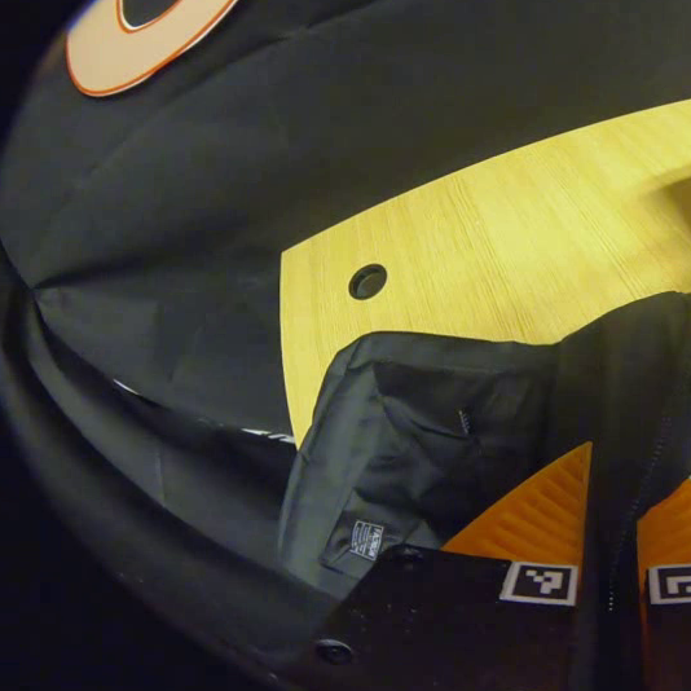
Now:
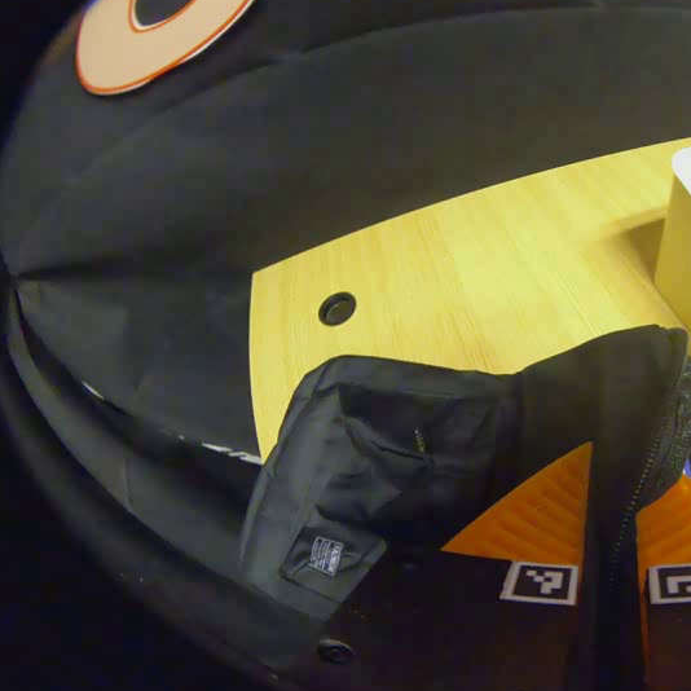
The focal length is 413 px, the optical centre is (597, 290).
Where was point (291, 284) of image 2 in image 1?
[321, 259]
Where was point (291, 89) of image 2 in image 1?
[302, 65]
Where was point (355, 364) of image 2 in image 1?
[387, 340]
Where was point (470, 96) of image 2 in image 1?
[492, 57]
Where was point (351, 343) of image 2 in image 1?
[383, 317]
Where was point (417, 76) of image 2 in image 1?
[433, 40]
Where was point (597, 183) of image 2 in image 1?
[632, 140]
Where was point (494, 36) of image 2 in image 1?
out of view
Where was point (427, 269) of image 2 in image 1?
[460, 237]
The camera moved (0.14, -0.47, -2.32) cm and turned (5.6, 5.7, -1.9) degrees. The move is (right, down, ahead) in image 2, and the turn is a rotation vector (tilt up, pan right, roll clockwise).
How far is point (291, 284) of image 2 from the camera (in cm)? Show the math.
Same point in image 1: (321, 259)
Lens distortion: too large to triangulate
Depth by eye ~ 47.9 cm
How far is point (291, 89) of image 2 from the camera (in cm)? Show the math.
Same point in image 1: (302, 65)
Lens distortion: too large to triangulate
Depth by eye ~ 30.3 cm
